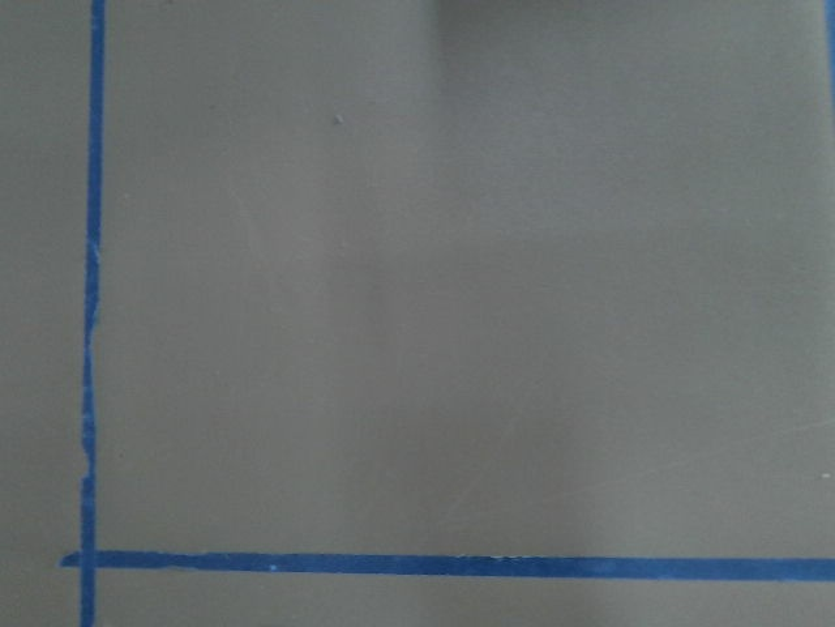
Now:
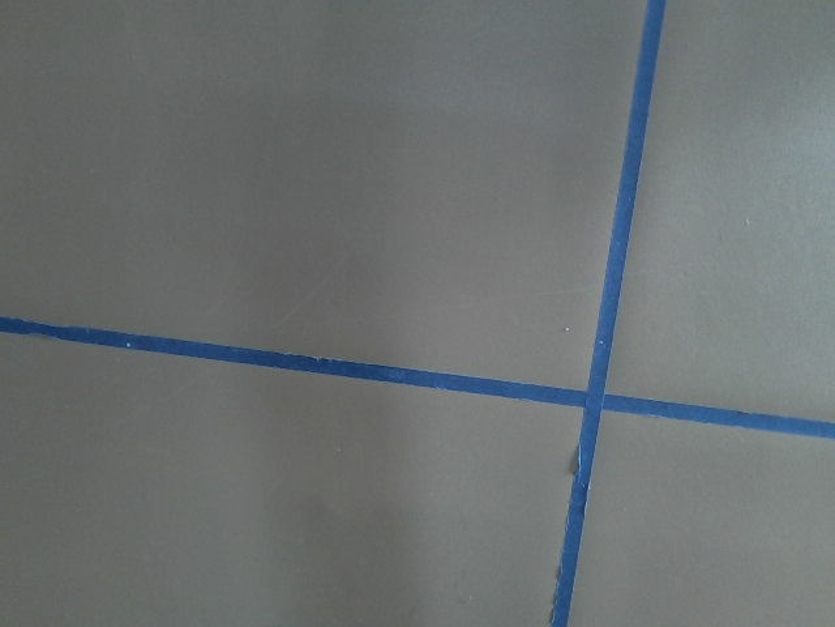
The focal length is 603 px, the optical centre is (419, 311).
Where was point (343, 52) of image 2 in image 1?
[469, 194]
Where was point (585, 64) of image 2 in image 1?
[762, 146]
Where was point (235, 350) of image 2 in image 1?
[396, 559]
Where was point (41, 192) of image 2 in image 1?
[165, 405]
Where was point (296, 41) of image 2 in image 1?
[415, 193]
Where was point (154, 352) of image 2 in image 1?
[303, 572]
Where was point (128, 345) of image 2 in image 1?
[273, 568]
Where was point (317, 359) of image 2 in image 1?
[498, 559]
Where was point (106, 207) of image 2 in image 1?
[233, 410]
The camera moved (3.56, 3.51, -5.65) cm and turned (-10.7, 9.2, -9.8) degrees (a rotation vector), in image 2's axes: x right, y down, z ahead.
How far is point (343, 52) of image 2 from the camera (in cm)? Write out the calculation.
Same point in image 1: (469, 194)
Lens distortion: small
With the camera's turn undone = (469, 194) rotated by (10.7, -9.2, 9.8) degrees = (402, 75)
Parallax in x = 402 - 343 = 59 px
Pixels from centre = 402 - 419 = -17 px
Depth = (focal length * move right - pixels from centre * move ahead) / parallax = (603 * 3.56 - (-17) * (-5.65)) / 59 = (2146.68 - 96.05) / 59 = 2050.63 / 59 = 34.8 cm
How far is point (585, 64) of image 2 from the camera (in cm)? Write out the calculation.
Same point in image 1: (762, 146)
Lens distortion: small
With the camera's turn undone = (762, 146) rotated by (10.7, -9.2, 9.8) degrees = (691, 90)
Parallax in x = 691 - 585 = 106 px
Pixels from centre = 691 - 419 = 272 px
Depth = (focal length * move right - pixels from centre * move ahead) / parallax = (603 * 3.56 - 272 * (-5.65)) / 106 = (2146.68 - (-1536.8)) / 106 = 3683.48 / 106 = 34.7 cm
